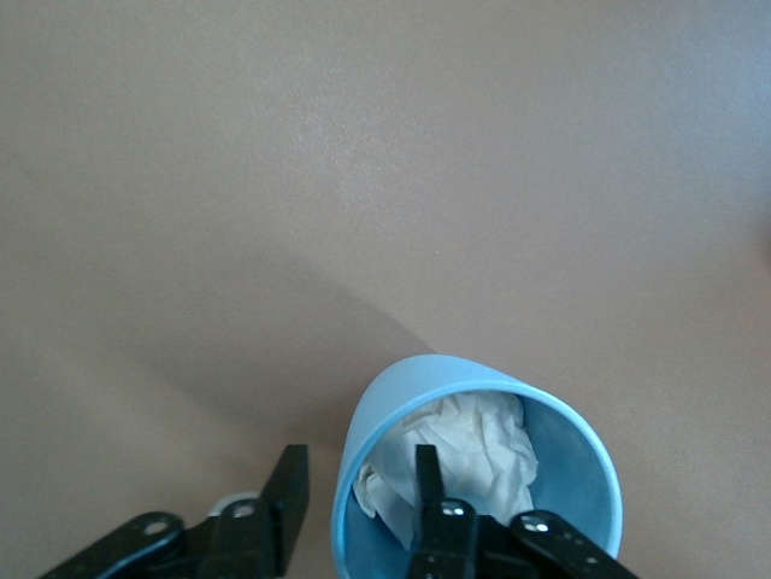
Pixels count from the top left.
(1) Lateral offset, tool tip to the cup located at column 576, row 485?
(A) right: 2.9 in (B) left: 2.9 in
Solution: (A) right: 2.9 in
